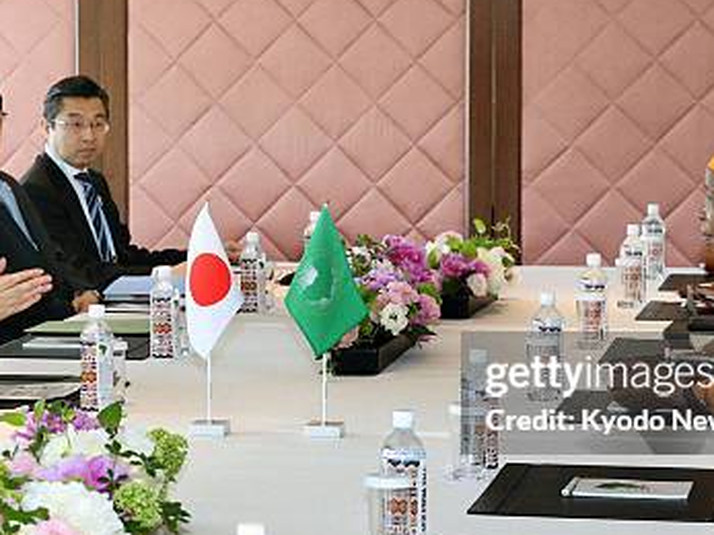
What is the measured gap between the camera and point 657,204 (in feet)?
26.4

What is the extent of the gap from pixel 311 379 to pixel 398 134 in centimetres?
382

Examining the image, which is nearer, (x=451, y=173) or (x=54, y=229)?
(x=54, y=229)

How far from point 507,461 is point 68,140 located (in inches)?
147

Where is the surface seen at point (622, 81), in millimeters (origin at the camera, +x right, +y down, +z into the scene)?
(1069, -750, 8006)

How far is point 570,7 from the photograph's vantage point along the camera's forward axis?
26.3ft

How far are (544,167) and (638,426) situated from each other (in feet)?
14.5

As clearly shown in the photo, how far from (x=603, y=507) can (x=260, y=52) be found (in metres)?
5.38

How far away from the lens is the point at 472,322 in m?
5.60

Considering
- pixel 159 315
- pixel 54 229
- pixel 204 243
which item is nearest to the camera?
pixel 204 243

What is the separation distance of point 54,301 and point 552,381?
2.19 metres

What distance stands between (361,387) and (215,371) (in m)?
0.42

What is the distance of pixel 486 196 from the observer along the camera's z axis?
818cm

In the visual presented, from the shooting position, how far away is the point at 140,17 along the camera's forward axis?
27.2 ft

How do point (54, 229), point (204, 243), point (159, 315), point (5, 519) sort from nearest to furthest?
point (5, 519) < point (204, 243) < point (159, 315) < point (54, 229)

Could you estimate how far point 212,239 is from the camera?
394 cm

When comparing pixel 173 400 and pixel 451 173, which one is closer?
pixel 173 400

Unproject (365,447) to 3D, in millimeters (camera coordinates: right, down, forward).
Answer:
(15, 330, 3633)

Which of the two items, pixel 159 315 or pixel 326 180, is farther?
pixel 326 180

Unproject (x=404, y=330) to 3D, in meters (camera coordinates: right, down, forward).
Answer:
(0.12, 0.15, 4.84)

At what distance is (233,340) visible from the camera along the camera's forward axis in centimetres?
478

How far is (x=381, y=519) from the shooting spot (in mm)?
2729

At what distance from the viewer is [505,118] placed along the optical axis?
26.6 feet
